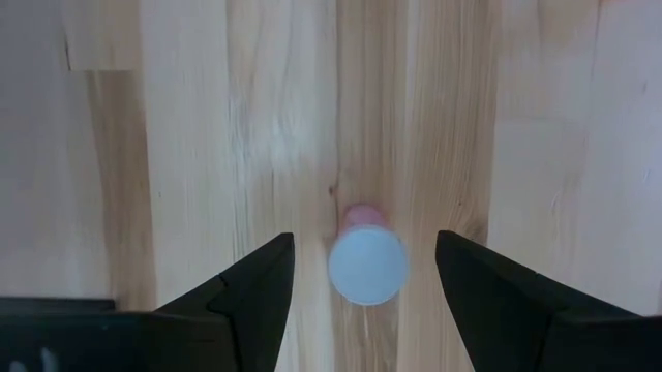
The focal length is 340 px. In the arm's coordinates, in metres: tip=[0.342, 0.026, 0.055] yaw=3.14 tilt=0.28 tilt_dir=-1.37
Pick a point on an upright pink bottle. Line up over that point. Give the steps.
Upright pink bottle: at (367, 262)
Where the gripper would land: (365, 247)
Gap right in the picture ≈ 0.001 m
Gap up in the picture ≈ -0.005 m
Picture right, in the arm's axes = (cos(yaw), sin(yaw)) = (cos(3.14), sin(3.14)) = (-1.000, 0.002)
Picture up, in the arm's axes = (-sin(yaw), cos(yaw)) = (-0.002, -1.000)
Move = gap right × picture right + gap up × picture up = 0.001 × (-1.000, 0.002) + (-0.005) × (-0.002, -1.000) = (-0.001, 0.005) m
Goal = tip + move = (0.342, 0.026) + (-0.001, 0.005) = (0.341, 0.031) m
Length of the move = √((-0.001)² + 0.005²) = 0.005 m
Lined up to begin with (within 0.02 m)? 0.005 < 0.02, so yes
